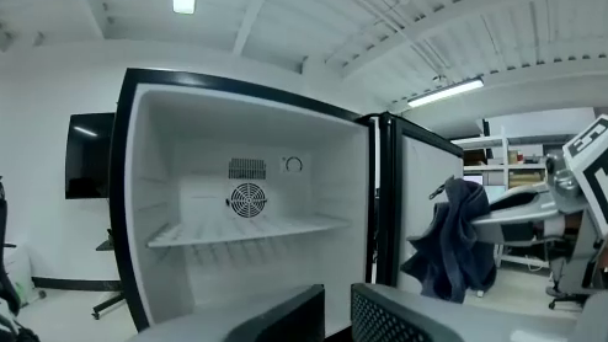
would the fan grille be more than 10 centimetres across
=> no
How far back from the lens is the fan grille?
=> 41.4 centimetres
